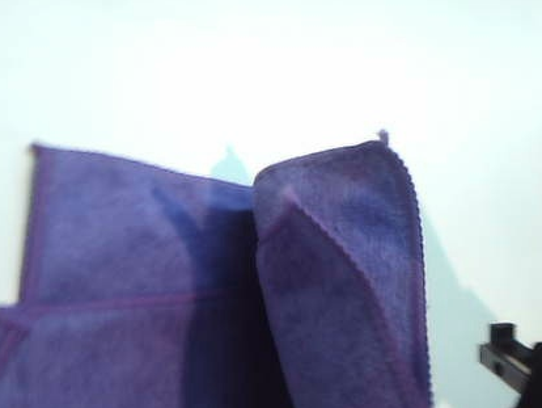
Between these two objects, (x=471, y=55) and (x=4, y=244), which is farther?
(x=471, y=55)

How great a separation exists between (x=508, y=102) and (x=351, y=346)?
0.34m

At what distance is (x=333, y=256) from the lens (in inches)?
7.82

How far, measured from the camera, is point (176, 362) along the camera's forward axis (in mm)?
236

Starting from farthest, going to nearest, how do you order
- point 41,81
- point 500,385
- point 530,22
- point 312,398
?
point 530,22 → point 500,385 → point 41,81 → point 312,398

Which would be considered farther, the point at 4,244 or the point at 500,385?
the point at 500,385

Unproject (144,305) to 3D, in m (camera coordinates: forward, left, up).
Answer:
(0.233, 0.050, -0.040)

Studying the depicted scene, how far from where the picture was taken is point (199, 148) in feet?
0.90

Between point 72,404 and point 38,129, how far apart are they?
0.10 metres

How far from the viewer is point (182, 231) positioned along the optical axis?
0.25 meters

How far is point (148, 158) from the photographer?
25.5cm

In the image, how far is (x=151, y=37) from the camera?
0.878 feet

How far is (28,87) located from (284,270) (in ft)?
0.39

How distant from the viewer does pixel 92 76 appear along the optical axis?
24.6 centimetres

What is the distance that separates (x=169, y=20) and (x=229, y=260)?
0.11 metres

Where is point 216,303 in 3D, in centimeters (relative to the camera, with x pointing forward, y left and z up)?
(25.4, 2.3, -4.3)

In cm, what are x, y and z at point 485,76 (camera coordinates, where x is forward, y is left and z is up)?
(44.7, -16.0, 9.5)

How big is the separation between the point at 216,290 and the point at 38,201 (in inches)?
3.22

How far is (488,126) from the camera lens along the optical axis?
17.27 inches

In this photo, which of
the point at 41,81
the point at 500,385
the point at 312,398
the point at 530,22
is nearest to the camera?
the point at 312,398

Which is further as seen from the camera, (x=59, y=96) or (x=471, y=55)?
(x=471, y=55)

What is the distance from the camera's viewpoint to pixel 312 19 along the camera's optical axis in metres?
0.34

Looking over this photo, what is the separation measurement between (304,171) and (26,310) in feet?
0.37
